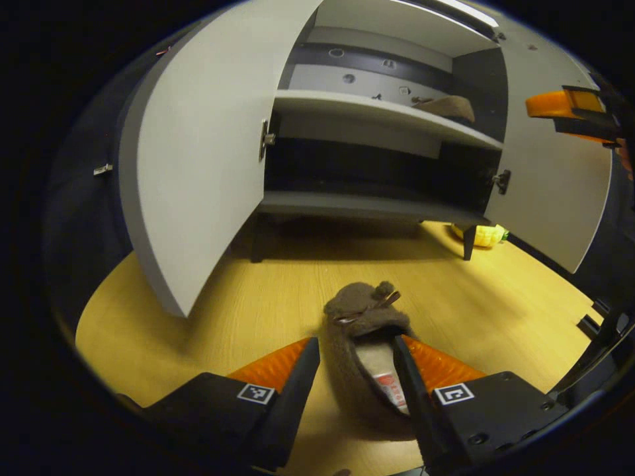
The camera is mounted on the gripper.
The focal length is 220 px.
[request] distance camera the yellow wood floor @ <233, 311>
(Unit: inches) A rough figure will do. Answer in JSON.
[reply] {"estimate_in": 10}
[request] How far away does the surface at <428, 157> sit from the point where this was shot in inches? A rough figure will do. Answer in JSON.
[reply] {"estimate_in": 21}
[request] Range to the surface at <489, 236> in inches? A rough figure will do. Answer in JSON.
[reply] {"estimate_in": 17}
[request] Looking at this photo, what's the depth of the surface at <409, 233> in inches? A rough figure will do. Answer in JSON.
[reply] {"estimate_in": 21}
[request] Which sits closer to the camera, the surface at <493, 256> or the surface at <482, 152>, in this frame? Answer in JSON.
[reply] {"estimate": "surface at <482, 152>"}
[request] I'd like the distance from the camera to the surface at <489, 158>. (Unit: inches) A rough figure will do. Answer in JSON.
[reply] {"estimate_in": 13}
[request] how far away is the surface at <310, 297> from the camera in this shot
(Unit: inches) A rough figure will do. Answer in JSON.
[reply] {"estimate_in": 12}
